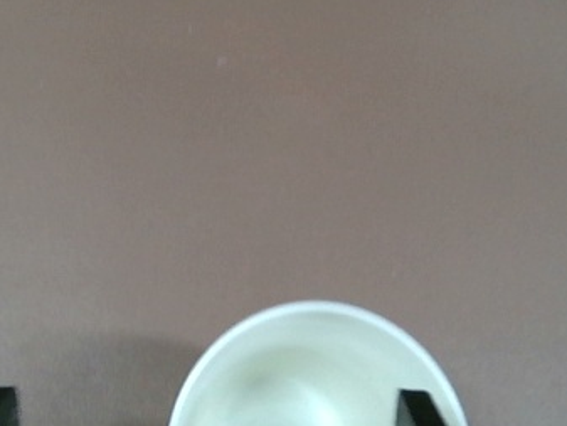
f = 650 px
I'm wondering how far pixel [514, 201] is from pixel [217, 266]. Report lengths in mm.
roughly 133mm
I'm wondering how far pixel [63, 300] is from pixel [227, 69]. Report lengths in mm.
roughly 120mm
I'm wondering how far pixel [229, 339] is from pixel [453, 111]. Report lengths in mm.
roughly 167mm
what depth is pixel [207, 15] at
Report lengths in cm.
roughly 29.3cm
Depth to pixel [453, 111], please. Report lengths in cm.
roughly 29.9cm
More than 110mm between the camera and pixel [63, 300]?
yes
